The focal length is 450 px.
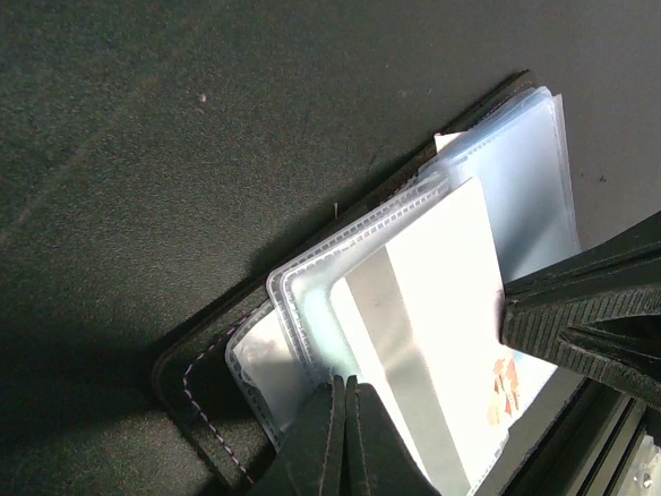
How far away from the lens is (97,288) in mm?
68

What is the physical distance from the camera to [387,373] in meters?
0.103

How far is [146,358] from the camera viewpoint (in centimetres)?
7.4

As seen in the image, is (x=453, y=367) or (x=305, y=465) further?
(x=453, y=367)

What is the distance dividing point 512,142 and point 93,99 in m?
0.112

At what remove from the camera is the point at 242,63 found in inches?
3.28

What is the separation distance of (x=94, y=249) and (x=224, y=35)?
0.044 metres

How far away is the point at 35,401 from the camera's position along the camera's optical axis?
0.064 metres

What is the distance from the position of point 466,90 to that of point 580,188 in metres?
0.101

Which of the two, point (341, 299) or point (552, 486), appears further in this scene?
point (552, 486)

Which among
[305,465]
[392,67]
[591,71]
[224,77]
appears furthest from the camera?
[591,71]

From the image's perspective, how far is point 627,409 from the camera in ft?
0.891

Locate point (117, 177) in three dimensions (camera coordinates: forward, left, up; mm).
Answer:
(70, 33, 11)

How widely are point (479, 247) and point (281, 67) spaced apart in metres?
0.070

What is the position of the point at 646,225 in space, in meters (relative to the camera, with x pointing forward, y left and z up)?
(0.126, -0.092, 0.006)

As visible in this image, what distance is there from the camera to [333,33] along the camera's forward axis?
9.8 centimetres

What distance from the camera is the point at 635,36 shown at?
246 millimetres
